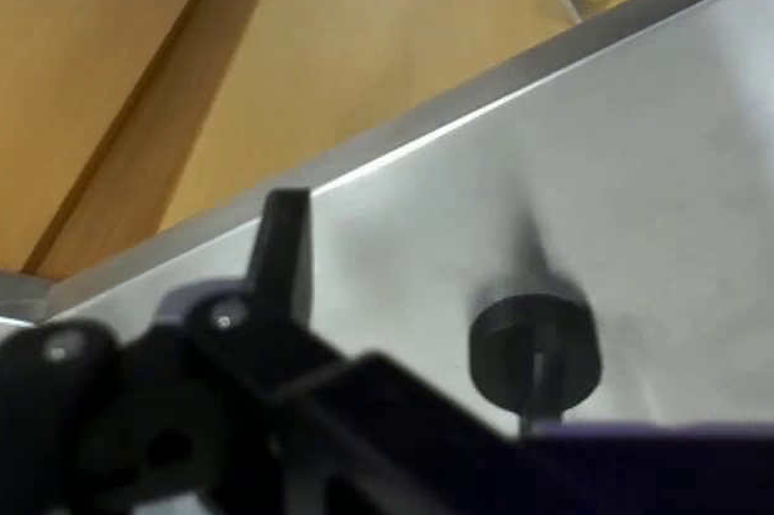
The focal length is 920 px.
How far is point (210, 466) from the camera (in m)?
0.117
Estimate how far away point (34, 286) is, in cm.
53.5
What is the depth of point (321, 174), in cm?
45.4
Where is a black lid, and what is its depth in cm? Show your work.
Location: (512, 348)
Edge pixels: (469, 367), (599, 351)
Size in pixels = √((599 - 469)² + (367 - 351)²) = 131 px
Real size ≈ 6.8 cm
Distance = focal length × real size / size in pixels = 920 × 6.8 / 131 = 47.8 cm
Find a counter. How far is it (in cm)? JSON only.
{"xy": [683, 207], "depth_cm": 44.1}
